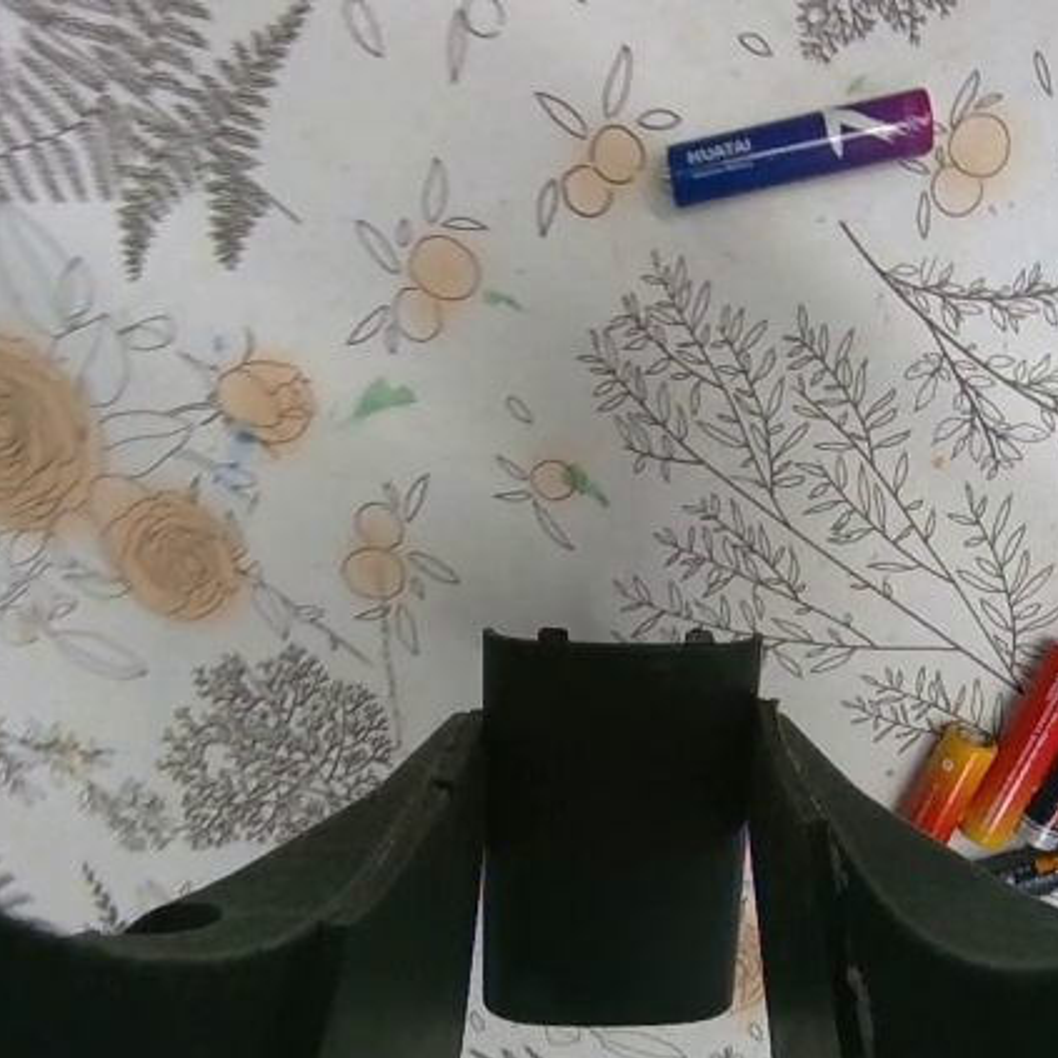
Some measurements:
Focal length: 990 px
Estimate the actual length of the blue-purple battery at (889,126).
42 millimetres
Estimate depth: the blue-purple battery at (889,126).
155 millimetres
